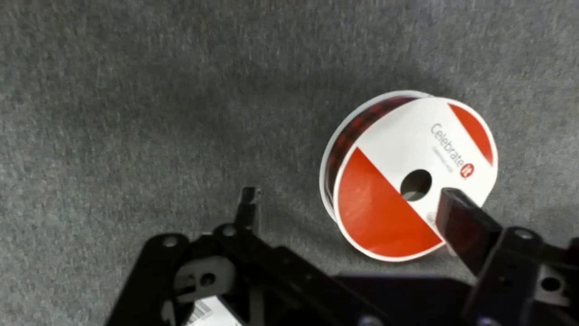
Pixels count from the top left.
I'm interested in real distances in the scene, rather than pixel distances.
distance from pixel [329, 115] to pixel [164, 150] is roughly 9.2cm
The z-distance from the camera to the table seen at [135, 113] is 16.7cm.
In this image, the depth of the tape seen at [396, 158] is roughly 17.6cm.
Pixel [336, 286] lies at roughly 8.1cm from the camera.
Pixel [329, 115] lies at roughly 18.9cm from the camera.
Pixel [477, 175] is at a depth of 19.0cm.
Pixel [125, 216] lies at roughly 18.3cm from the camera.
